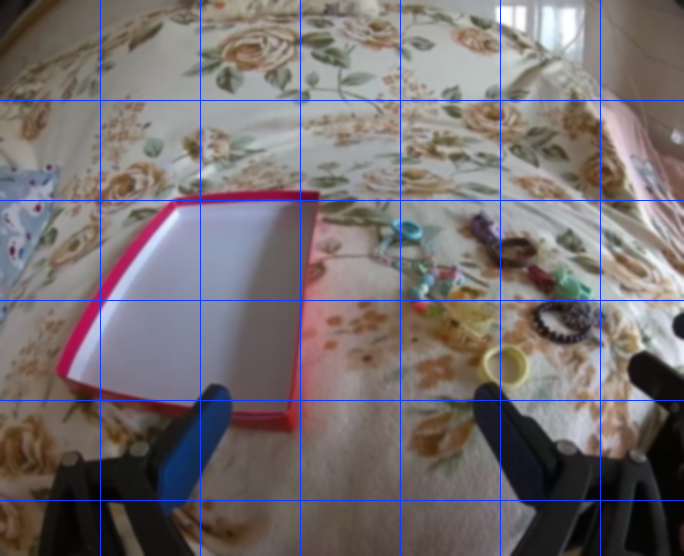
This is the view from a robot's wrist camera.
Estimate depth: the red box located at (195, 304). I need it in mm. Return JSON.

{"estimate_mm": 250}

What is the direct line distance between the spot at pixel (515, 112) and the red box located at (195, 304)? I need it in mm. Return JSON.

{"estimate_mm": 814}

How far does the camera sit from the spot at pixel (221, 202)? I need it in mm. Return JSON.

{"estimate_mm": 368}

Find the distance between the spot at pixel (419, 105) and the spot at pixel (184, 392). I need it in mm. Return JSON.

{"estimate_mm": 693}

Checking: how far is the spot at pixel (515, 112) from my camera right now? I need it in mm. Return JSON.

{"estimate_mm": 581}

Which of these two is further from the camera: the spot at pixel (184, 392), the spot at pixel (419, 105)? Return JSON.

{"estimate": "spot at pixel (419, 105)"}

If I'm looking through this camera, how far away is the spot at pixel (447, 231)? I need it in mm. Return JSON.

{"estimate_mm": 332}

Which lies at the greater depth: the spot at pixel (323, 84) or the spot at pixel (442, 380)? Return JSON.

{"estimate": "spot at pixel (323, 84)"}

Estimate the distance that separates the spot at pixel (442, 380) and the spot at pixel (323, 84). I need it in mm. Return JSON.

{"estimate_mm": 612}

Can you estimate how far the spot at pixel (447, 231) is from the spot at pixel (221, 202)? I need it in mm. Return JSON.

{"estimate_mm": 294}

